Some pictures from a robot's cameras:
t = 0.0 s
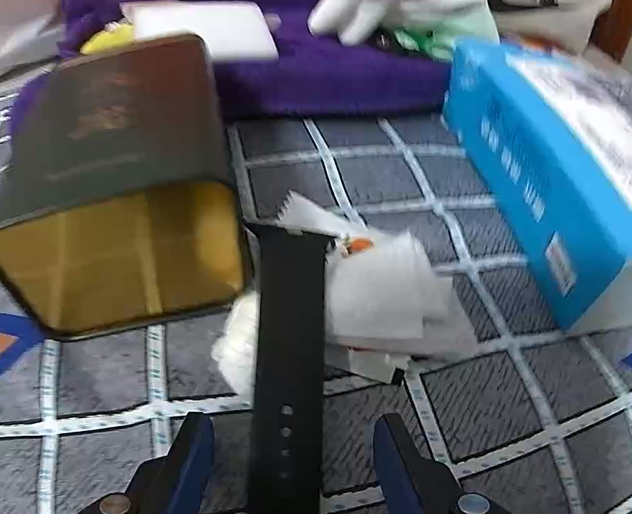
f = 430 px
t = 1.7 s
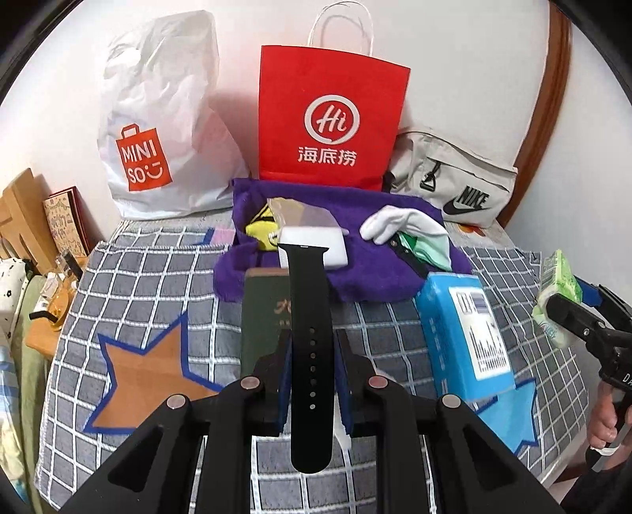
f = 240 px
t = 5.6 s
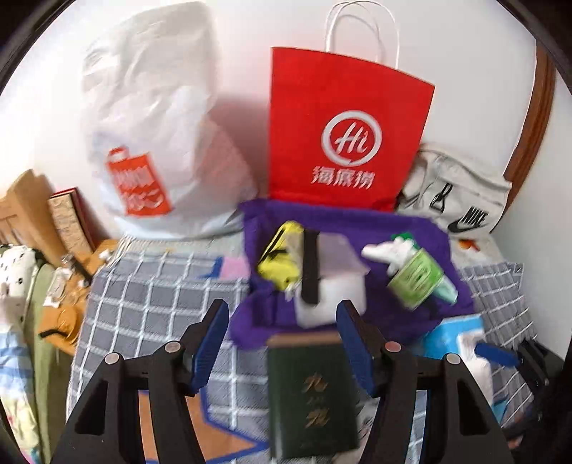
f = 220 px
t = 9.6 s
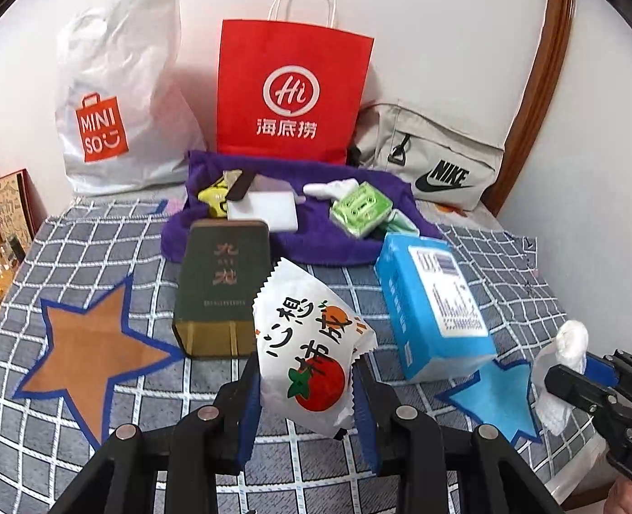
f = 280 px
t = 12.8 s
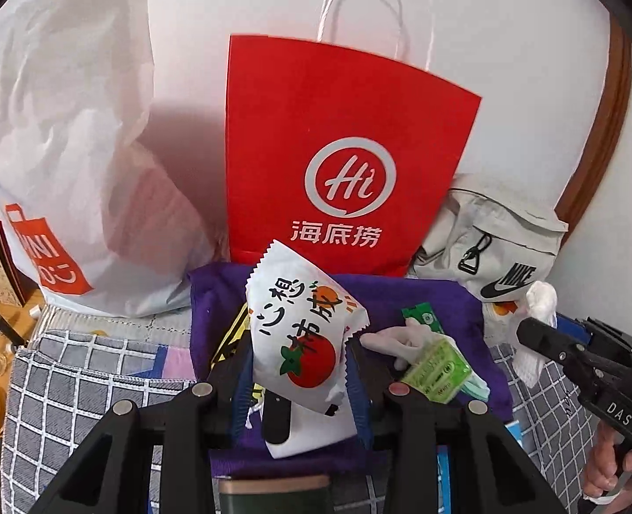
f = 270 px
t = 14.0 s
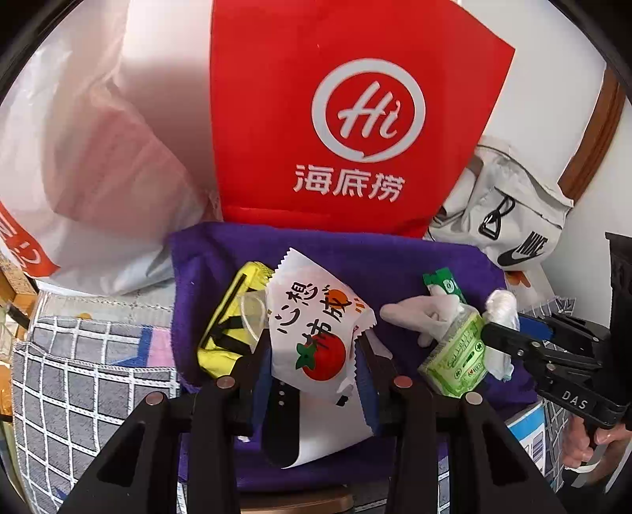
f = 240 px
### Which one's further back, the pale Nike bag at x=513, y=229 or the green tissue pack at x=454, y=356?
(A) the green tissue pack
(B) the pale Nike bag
B

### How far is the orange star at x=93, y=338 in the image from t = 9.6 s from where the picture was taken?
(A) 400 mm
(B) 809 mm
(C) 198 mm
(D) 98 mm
C

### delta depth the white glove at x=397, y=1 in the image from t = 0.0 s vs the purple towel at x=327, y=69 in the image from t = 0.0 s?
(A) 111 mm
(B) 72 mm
B

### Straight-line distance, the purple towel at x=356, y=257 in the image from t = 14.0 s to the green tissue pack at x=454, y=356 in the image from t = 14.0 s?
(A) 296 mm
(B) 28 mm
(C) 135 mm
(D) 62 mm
C

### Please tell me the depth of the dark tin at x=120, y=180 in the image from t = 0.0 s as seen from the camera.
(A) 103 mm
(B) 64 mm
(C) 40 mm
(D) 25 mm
A

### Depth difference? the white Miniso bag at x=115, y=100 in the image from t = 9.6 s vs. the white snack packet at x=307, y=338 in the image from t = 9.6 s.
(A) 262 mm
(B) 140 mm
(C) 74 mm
B

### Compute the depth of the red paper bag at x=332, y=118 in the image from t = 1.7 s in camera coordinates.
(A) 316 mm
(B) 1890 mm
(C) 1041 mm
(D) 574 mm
A

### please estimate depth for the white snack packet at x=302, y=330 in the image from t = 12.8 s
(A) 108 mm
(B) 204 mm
A

